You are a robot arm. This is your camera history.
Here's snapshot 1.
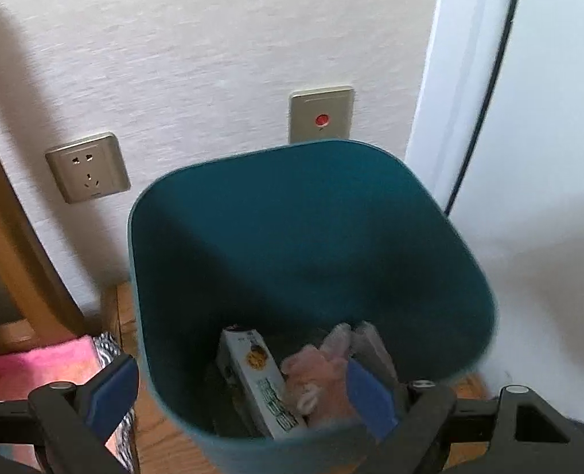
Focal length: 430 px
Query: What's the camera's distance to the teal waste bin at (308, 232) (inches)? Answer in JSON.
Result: {"estimate_in": 16.3}
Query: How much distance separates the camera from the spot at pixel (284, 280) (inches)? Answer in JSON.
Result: {"estimate_in": 18.0}
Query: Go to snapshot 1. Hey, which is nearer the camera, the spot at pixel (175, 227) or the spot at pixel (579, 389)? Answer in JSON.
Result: {"estimate": "spot at pixel (175, 227)"}
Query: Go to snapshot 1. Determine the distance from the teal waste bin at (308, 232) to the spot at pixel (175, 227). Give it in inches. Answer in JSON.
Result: {"estimate_in": 5.2}
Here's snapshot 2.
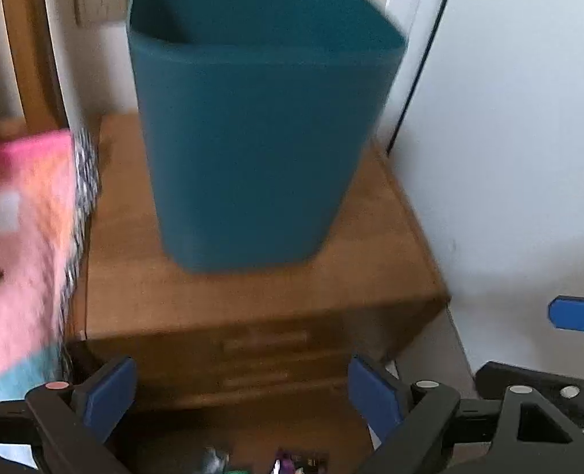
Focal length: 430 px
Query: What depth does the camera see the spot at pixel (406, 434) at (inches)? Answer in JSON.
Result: {"estimate_in": 2.9}
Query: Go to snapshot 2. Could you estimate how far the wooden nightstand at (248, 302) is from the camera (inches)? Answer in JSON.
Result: {"estimate_in": 18.4}
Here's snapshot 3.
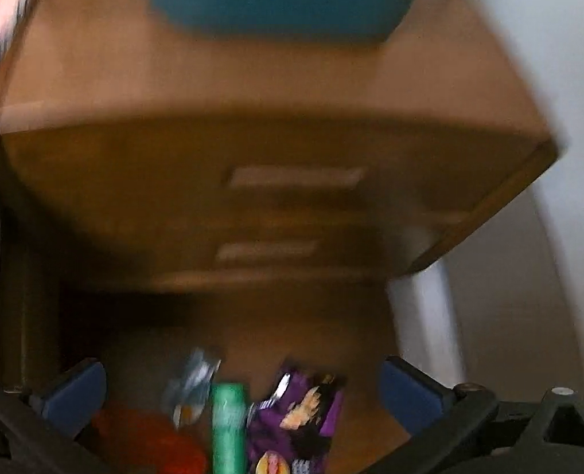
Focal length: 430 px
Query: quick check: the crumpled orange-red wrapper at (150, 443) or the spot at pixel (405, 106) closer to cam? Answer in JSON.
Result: {"estimate": "spot at pixel (405, 106)"}
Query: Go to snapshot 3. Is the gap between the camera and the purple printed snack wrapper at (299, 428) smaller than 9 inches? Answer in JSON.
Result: {"estimate": false}
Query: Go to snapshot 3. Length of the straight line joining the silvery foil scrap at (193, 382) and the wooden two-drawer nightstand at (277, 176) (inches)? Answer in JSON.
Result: {"estimate_in": 14.6}
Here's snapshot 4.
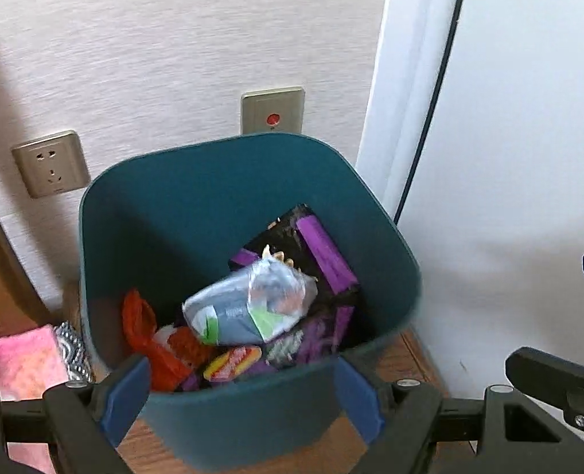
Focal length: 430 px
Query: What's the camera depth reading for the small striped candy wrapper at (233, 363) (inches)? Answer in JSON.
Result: {"estimate_in": 14.3}
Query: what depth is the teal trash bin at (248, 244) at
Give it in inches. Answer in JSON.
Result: {"estimate_in": 17.6}
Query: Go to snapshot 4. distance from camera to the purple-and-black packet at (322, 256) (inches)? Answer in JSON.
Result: {"estimate_in": 15.8}
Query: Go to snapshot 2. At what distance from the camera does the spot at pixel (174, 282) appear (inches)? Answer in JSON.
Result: {"estimate_in": 18.3}
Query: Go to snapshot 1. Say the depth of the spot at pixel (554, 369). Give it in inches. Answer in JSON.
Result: {"estimate_in": 18.1}
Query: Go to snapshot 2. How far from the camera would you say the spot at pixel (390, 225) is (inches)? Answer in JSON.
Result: {"estimate_in": 22.2}
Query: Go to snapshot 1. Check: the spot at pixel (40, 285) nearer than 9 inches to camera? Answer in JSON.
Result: {"estimate": false}
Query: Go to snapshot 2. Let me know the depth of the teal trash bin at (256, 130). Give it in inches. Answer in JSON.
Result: {"estimate_in": 12.2}
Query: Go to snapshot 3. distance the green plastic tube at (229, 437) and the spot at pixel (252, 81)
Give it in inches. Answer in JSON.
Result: {"estimate_in": 18.8}
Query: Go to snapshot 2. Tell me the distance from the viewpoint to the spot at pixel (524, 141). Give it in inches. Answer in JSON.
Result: {"estimate_in": 18.6}
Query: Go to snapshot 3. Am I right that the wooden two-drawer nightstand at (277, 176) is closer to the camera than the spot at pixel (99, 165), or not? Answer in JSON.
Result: {"estimate": false}
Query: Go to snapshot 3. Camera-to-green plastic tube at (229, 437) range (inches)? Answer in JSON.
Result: {"estimate_in": 21.7}
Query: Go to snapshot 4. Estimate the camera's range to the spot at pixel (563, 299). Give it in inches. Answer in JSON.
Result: {"estimate_in": 15.6}
